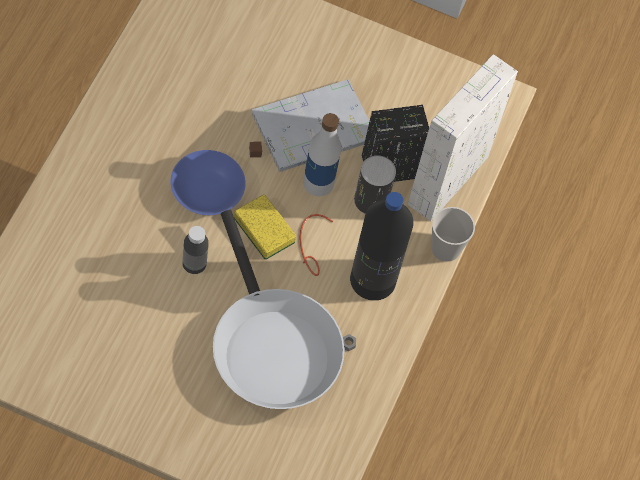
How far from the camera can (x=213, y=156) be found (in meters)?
3.634

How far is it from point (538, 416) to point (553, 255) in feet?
1.422

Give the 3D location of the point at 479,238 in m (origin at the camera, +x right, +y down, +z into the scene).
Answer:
(0.391, -0.004, 4.646)

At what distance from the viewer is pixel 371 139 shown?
359.2cm

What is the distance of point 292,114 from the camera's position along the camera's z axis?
3711mm

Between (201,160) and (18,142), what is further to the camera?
(18,142)

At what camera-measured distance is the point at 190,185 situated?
362.5 cm

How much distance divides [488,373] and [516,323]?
0.503ft

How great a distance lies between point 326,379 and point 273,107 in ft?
1.931

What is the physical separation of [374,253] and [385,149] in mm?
253

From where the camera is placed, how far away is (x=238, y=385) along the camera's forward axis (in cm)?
344.0

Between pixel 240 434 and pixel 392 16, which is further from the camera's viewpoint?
pixel 392 16

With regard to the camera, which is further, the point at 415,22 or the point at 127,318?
the point at 415,22

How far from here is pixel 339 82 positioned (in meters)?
3.757

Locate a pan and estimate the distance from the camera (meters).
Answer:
(275, 341), 3.488 meters

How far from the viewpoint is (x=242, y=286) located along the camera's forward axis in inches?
139.35

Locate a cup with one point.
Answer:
(451, 232)

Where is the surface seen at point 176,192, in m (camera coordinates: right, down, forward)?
(-0.272, -0.090, 3.591)

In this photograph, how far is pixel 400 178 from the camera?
3.670 metres
